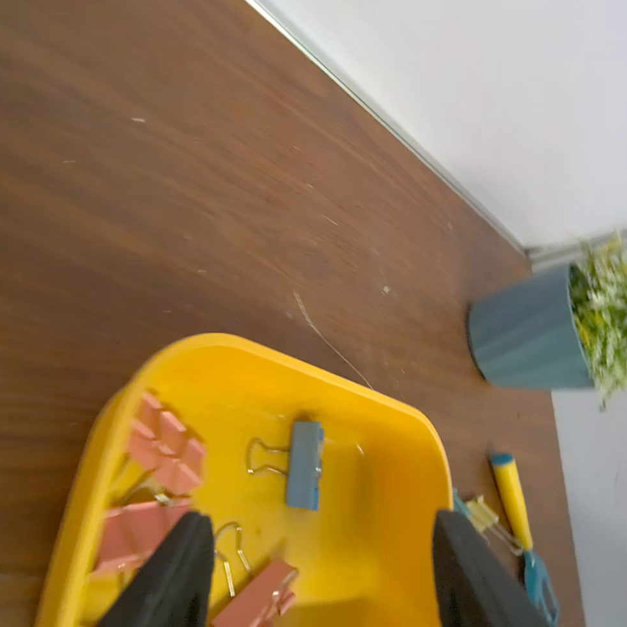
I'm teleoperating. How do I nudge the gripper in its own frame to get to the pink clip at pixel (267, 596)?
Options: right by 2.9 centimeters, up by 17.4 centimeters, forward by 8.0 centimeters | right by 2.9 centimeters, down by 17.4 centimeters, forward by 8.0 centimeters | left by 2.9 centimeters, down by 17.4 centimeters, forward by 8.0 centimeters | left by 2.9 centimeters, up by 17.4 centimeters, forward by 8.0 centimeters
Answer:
left by 2.9 centimeters, down by 17.4 centimeters, forward by 8.0 centimeters
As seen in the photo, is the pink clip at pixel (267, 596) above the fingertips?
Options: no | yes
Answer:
no
